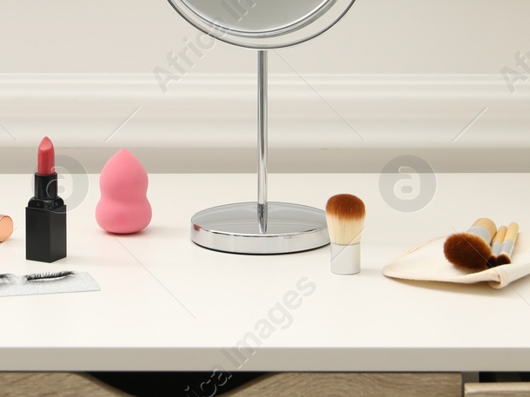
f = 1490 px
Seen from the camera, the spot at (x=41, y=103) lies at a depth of 58 inches.
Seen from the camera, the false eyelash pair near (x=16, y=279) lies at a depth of 43 inches.
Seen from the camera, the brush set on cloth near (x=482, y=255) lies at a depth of 42 inches.
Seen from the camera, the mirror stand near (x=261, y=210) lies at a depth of 47 inches.
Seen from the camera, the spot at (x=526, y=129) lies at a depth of 57 inches.
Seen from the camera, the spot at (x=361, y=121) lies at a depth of 58 inches.
